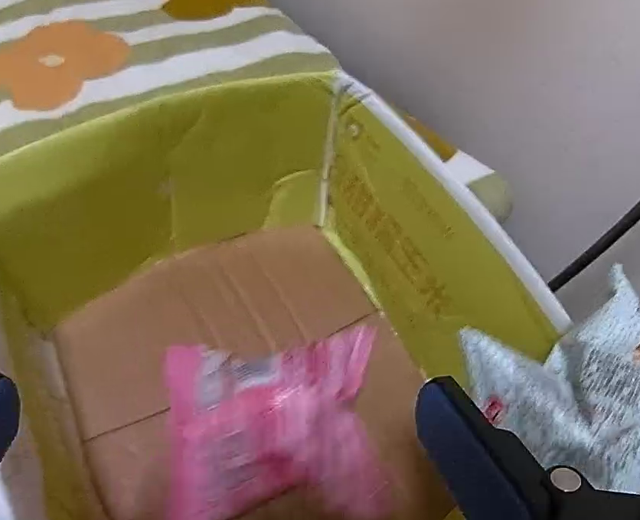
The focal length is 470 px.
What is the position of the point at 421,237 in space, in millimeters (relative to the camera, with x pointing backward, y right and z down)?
(-287, 63, -13)

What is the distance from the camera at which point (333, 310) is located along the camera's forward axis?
0.33 meters

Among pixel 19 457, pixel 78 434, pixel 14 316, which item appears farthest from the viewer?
pixel 78 434

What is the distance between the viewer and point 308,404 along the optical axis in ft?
0.76

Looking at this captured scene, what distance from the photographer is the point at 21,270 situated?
22.8 centimetres

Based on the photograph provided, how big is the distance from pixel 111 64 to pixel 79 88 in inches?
3.33

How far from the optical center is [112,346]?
0.28 metres

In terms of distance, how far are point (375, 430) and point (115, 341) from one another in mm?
177

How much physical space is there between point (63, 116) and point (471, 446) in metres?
0.74

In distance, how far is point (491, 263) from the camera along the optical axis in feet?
0.81

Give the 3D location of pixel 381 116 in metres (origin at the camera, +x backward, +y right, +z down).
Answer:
(-0.286, 0.041, -0.089)

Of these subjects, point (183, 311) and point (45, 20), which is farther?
point (45, 20)

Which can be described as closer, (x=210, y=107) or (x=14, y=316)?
(x=14, y=316)

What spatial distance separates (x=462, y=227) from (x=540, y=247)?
619 mm

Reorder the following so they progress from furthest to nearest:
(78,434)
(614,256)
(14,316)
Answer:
(614,256), (78,434), (14,316)

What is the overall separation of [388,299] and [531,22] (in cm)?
59.5

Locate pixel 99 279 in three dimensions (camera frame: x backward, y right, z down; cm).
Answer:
(-28.4, -14.3, 1.3)

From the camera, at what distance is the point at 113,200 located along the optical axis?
25.9 cm

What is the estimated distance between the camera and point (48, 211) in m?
0.23

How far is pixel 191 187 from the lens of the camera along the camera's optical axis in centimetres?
29.9

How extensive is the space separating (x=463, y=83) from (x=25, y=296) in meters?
0.81

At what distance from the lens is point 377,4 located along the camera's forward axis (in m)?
0.91

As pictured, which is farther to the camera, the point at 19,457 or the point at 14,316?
the point at 14,316
